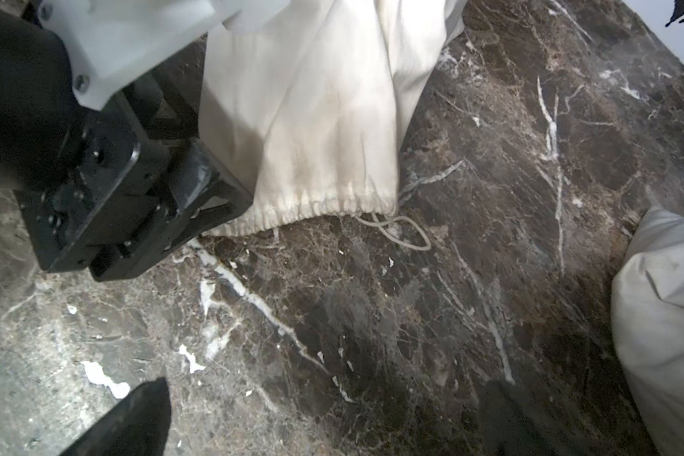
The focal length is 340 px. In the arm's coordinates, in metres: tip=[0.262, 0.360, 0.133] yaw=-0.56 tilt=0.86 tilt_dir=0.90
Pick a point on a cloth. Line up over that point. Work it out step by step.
Cloth: at (313, 86)
Going straight down, the gripper lands at: (295, 371)
Offset right in the picture ≈ 0.000 m
Offset up in the picture ≈ 0.138 m
Picture right, in the arm's axes = (cos(yaw), sin(yaw)) = (cos(-0.56), sin(-0.56)) = (0.847, -0.531)
Picture up, in the arm's axes = (-sin(yaw), cos(yaw)) = (0.531, 0.847)
Move = offset right × picture right + offset up × picture up = 0.000 × (0.847, -0.531) + 0.138 × (0.531, 0.847) = (0.073, 0.117) m
Target = tip + move = (0.262, 0.360) + (0.073, 0.117) = (0.335, 0.477) m
Distance to move = √(0.073² + 0.117²) = 0.138 m
Lined up already (within 0.02 m)? 0.138 ≥ 0.02, so no
